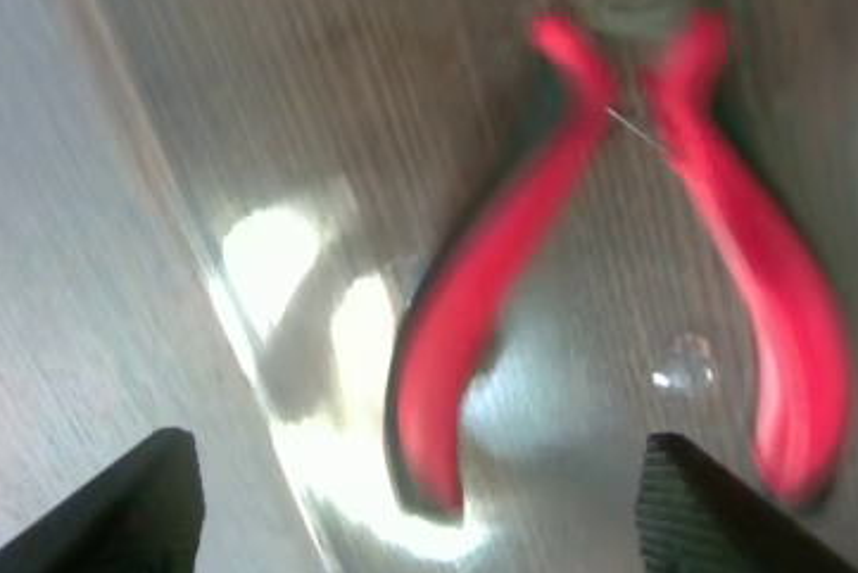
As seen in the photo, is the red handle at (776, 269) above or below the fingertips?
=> above
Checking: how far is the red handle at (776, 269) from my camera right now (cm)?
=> 12.4 cm
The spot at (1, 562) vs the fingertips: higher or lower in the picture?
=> lower
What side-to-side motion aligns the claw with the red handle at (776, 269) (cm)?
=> right: 5.9 cm
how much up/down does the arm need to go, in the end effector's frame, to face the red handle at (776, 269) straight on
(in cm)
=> up: 0.7 cm
